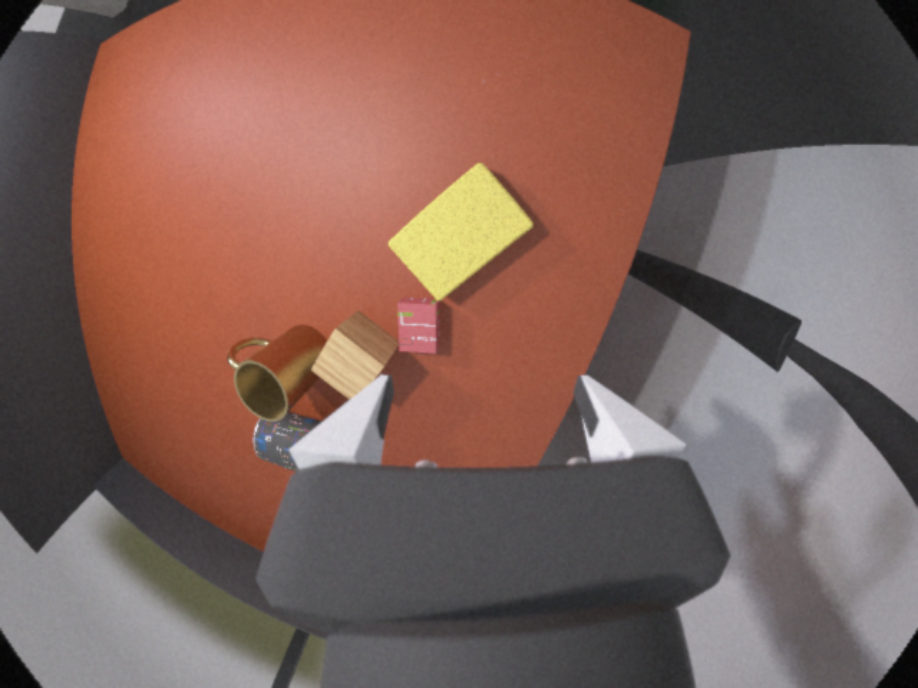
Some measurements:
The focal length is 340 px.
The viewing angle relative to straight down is 24°.
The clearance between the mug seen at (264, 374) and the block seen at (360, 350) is 0.6 cm.
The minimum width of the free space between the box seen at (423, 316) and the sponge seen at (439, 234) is 0.6 cm.
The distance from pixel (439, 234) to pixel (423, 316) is 8.0 cm.
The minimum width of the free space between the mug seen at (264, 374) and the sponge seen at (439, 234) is 14.0 cm.
